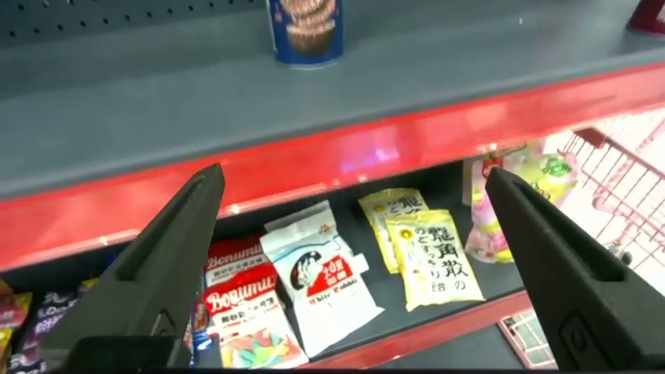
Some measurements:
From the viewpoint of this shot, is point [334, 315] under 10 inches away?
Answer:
No
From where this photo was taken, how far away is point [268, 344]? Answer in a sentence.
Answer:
The distance from the camera to point [268, 344] is 20.8 inches.
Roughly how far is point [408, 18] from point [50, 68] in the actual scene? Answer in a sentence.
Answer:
Measured in 3D, the distance from point [408, 18] to point [50, 68] is 15.3 inches.
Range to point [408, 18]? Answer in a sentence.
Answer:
Point [408, 18] is at a depth of 15.2 inches.
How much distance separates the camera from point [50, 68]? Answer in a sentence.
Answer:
The estimated depth of point [50, 68] from the camera is 13.9 inches.
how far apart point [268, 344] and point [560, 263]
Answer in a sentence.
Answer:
The straight-line distance between point [268, 344] and point [560, 263] is 20.2 inches.
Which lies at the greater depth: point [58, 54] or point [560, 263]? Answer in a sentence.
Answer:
Out of point [58, 54] and point [560, 263], the one further from the camera is point [58, 54].
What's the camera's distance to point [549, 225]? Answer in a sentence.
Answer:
Relative to the camera, point [549, 225] sits at a depth of 3.9 inches.
